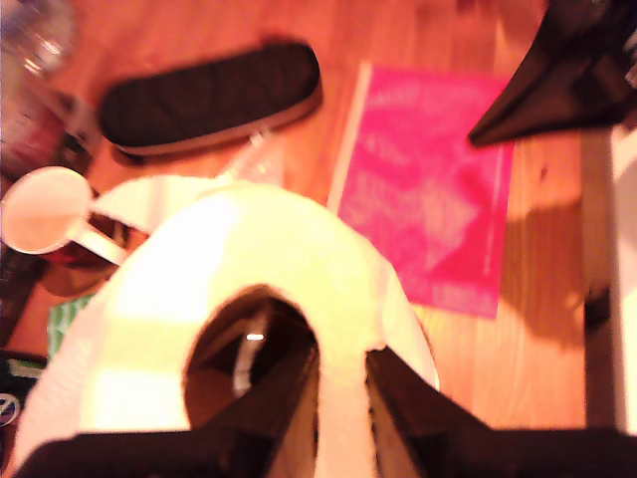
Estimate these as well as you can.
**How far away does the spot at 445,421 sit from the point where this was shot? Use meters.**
Estimated at 0.081 m.

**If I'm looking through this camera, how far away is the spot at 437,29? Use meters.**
The camera is 0.516 m from the spot at 437,29.

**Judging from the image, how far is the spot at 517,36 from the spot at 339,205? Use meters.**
My estimate is 0.280 m.

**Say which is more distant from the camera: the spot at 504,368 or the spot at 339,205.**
It's the spot at 339,205.

